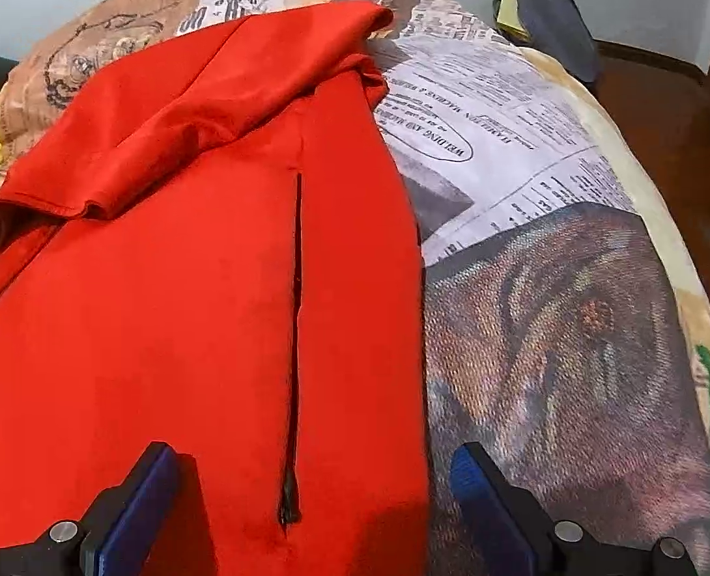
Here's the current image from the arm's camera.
Prompt: Which is at less depth: pixel <442, 48> or the bed at pixel <571, 332>? Format: JSON
Response: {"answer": "bed at pixel <571, 332>"}

Prompt: Which is at less depth: pixel <124, 114> or pixel <356, 152>? Format: JSON
Response: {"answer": "pixel <356, 152>"}

Prompt: From the camera's point of view, is pixel <296, 366> more than 20 centimetres away? Format: JSON
Response: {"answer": false}

